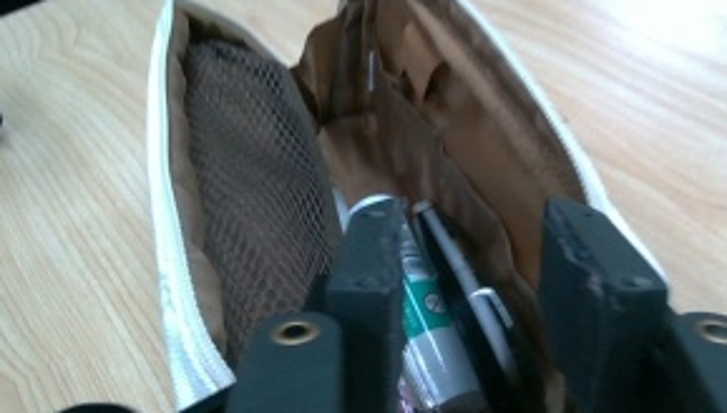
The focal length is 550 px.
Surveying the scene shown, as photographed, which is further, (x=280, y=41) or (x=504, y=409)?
(x=280, y=41)

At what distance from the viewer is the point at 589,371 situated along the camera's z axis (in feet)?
0.254

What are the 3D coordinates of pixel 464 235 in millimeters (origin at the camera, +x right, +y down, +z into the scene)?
(37, 11, 198)

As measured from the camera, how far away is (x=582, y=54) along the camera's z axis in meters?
0.323

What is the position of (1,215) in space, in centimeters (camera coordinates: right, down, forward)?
(-18.9, 0.5, 31.0)

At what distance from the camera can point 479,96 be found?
170mm

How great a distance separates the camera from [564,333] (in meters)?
0.086

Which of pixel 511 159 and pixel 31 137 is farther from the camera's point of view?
pixel 31 137

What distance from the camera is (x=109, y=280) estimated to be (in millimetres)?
266

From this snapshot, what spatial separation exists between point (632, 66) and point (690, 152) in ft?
0.249

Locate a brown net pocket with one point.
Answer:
(255, 175)

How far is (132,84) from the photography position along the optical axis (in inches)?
14.77

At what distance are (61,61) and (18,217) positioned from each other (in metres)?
0.152

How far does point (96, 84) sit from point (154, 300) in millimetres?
195

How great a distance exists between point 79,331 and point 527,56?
0.279 m

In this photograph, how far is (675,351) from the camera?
2.58 inches

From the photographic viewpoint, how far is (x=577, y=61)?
31.8 centimetres

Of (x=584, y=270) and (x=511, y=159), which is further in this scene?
(x=511, y=159)
